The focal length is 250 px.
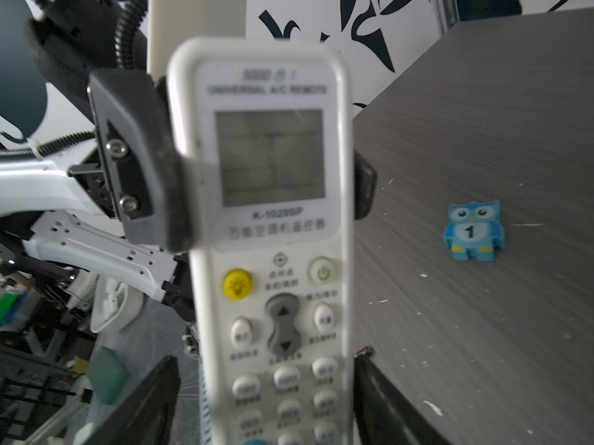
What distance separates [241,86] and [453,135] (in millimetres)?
478

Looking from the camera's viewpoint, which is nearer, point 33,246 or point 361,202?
point 361,202

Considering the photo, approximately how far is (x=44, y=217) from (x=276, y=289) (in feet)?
1.39

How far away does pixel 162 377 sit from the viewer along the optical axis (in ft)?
0.25

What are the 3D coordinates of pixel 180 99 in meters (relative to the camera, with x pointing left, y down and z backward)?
(0.028, -0.027, -0.056)

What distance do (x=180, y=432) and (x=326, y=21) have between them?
82.5 cm

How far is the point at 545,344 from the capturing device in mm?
251

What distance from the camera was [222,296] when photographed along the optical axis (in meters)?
0.07

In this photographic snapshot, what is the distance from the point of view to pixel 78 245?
32.7cm

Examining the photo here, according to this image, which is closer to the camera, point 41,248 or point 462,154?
point 41,248

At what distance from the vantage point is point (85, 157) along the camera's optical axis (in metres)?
0.21

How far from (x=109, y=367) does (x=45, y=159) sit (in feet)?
1.86

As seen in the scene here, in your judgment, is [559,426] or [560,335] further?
[560,335]

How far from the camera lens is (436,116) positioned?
1.616 ft

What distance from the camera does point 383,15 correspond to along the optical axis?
2.070 feet

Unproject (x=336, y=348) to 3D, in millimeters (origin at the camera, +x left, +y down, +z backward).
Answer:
(-12, 37, -79)

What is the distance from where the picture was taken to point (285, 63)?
65 mm
